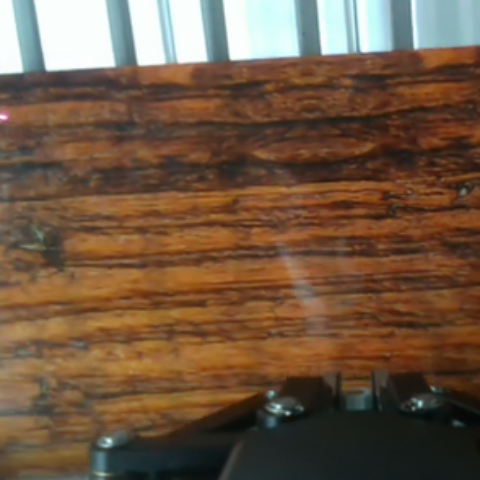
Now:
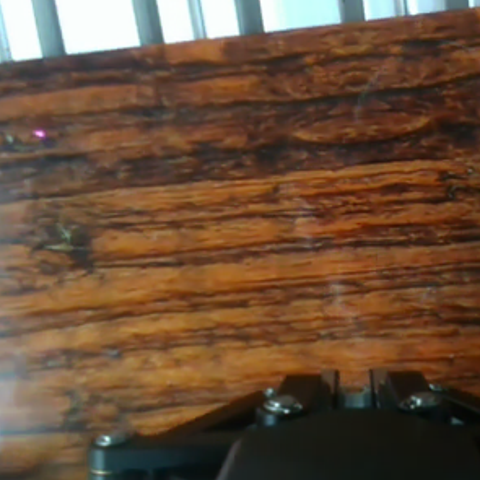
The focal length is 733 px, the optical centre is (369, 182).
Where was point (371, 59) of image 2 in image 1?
[325, 89]
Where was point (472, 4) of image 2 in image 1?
[416, 46]
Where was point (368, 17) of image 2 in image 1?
[324, 52]
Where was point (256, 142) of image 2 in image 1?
[218, 158]
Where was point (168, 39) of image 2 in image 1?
[141, 62]
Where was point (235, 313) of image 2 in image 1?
[193, 311]
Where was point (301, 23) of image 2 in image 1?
[264, 55]
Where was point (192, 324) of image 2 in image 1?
[154, 320]
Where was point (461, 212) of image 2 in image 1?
[400, 228]
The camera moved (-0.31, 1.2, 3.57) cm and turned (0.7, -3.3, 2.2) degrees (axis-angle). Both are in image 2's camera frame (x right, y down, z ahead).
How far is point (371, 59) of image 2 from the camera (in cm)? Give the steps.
In image 1: (325, 89)
Lens distortion: small
With the camera's turn undone = (325, 89) rotated by (-0.7, 3.3, -2.2) degrees = (364, 99)
Shift in y = 99 - 59 = 40 px
Pixels from centre = 99 - 182 = -83 px
Depth = (focal length · move down - pixels from centre · move ahead) / shift = (733 · 1.2 - (-83) · 3.57) / 40 = (879.6 - (-296.31)) / 40 = 1175.91 / 40 = 29.4 cm
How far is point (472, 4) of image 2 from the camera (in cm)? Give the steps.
In image 1: (416, 46)
Lens distortion: small
With the camera's turn undone = (416, 46) rotated by (-0.7, 3.3, -2.2) degrees = (453, 52)
Shift in y = 52 - 4 = 48 px
Pixels from centre = 52 - 182 = -130 px
Depth = (focal length · move down - pixels from centre · move ahead) / shift = (733 · 1.2 - (-130) · 3.57) / 48 = (879.6 - (-464.1)) / 48 = 1343.7 / 48 = 28.0 cm
